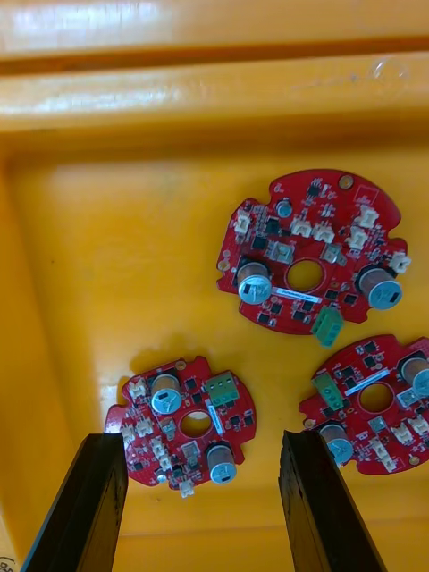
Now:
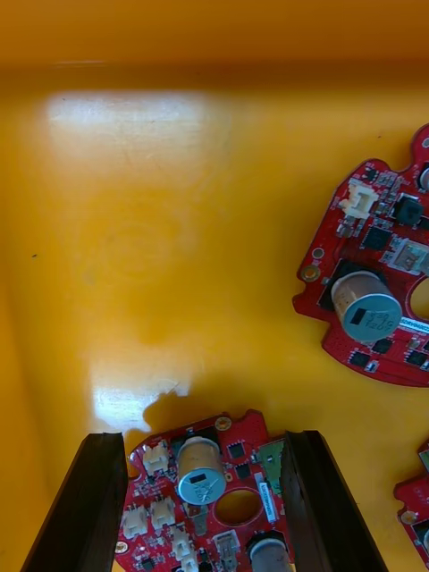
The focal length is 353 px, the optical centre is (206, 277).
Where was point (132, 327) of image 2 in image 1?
[118, 306]
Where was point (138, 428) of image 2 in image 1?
[126, 374]
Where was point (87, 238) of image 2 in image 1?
[86, 250]
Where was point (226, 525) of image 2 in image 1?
[189, 437]
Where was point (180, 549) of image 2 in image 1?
[158, 451]
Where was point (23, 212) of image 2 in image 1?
[45, 236]
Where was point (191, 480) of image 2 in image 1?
[159, 397]
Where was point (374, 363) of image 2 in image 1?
[273, 320]
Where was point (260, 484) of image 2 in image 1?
[209, 407]
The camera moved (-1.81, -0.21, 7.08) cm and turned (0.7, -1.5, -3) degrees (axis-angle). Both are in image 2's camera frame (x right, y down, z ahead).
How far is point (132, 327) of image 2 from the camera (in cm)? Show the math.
In image 1: (118, 306)
Lens distortion: small
Without the rotation = (118, 306) rotated by (-0.7, 1.5, 3) degrees = (126, 306)
Parallax in y = 306 − 327 = -21 px
Pixels from centre = 306 − 277 = 29 px
Depth = (focal length × move down − pixels from centre × move ahead) / parallax = (353 × (-0.21) − 29 × 7.08) / (-21) = (-74.13 − 205.32) / (-21) = -279.45 / (-21) = 13.3 cm
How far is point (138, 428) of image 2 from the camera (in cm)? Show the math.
In image 1: (126, 374)
Lens distortion: small
Without the rotation = (126, 374) rotated by (-0.7, 1.5, 3) degrees = (130, 374)
Parallax in y = 374 − 428 = -54 px
Pixels from centre = 374 − 277 = 97 px
Depth = (focal length × move down − pixels from centre × move ahead) / parallax = (353 × (-0.21) − 97 × 7.08) / (-54) = (-74.13 − 686.76) / (-54) = -760.89 / (-54) = 14.1 cm
